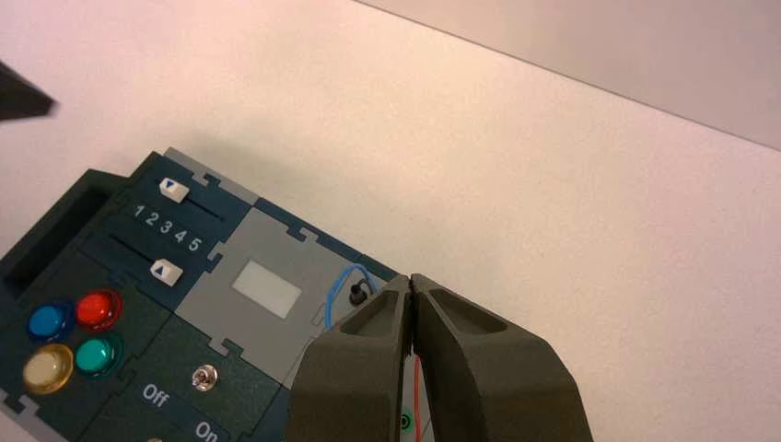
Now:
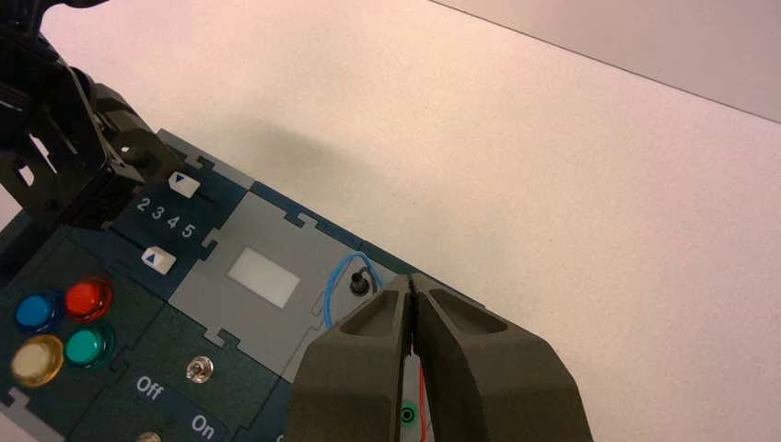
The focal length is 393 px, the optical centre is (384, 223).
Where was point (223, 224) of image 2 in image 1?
[228, 238]
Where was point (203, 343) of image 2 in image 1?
[207, 352]
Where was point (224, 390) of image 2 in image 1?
[227, 398]
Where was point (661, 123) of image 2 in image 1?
[647, 143]
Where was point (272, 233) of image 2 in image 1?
[275, 247]
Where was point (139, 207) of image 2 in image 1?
[148, 222]
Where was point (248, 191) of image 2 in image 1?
[252, 206]
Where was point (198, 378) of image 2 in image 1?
[202, 386]
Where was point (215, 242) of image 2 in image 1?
[220, 255]
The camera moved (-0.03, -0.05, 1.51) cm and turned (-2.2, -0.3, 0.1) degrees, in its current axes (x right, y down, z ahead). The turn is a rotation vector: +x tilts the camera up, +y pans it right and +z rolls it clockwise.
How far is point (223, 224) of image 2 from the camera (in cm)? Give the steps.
Match in image 1: (228, 238)
Lens distortion: small
Corrected for the turn = (228, 238) rotated by (2.2, 0.3, -0.1) degrees = (231, 223)
Parallax in x = 231 - 223 = 8 px, too small to triangulate
Depth ≈ 29.5 cm
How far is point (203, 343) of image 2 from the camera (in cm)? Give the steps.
Match in image 1: (207, 352)
Lens distortion: small
Corrected for the turn = (207, 352) rotated by (2.2, 0.3, -0.1) degrees = (212, 336)
Parallax in x = 212 - 203 = 9 px, too small to triangulate
Depth ≈ 26.6 cm
